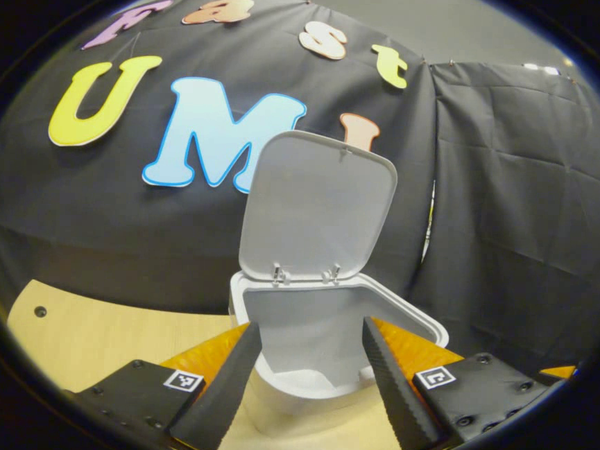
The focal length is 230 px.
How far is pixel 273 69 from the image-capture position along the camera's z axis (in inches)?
17.88

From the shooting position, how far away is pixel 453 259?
2.158ft

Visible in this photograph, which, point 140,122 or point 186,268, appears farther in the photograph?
point 186,268

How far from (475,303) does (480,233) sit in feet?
0.995

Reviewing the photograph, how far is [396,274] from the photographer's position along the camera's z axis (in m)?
0.825

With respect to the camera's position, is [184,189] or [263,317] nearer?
[263,317]

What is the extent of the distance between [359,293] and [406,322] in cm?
10.1

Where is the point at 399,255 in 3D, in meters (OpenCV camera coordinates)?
(0.387, 0.135, 0.799)

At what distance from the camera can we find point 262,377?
12.5cm

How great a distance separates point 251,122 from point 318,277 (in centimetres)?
42.7

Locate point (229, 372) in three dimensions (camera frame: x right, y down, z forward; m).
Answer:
(-0.033, 0.077, 0.077)

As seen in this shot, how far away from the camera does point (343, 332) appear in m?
0.342

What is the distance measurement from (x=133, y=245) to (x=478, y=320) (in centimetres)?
119.5

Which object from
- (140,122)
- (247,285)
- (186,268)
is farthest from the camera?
(186,268)

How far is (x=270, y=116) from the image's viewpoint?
1.608 ft

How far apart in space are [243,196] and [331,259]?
0.998 ft

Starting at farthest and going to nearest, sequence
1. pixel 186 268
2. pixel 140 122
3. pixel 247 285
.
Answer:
pixel 186 268 > pixel 140 122 > pixel 247 285

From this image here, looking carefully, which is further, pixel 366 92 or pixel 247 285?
pixel 366 92

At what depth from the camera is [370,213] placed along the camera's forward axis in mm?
318

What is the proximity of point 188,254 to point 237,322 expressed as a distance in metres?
0.385

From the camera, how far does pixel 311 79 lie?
1.689 feet

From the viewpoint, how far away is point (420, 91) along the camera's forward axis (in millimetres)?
675

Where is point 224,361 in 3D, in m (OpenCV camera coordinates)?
(-0.038, 0.077, 0.087)
